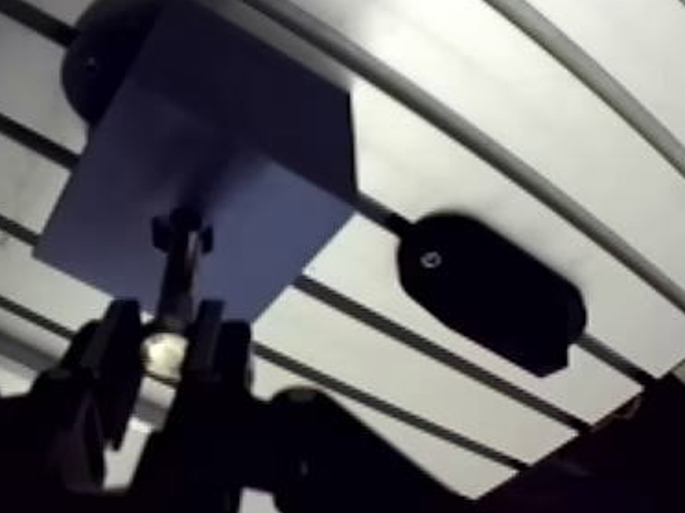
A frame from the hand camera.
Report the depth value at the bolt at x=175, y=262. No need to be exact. roughly 19cm
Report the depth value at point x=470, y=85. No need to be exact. roughly 25cm
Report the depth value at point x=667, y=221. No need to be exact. roughly 29cm
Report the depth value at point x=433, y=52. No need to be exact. roughly 24cm
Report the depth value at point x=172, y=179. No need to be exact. roughly 19cm
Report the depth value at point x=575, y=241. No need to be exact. roughly 30cm
